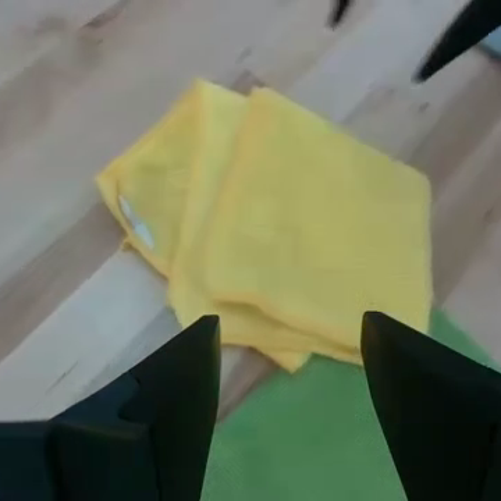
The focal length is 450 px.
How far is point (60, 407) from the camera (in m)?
0.242
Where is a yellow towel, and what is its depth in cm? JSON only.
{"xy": [269, 213], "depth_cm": 28.1}
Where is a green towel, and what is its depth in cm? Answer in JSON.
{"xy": [301, 450], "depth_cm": 25.3}
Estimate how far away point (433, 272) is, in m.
0.298
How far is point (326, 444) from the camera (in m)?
0.255
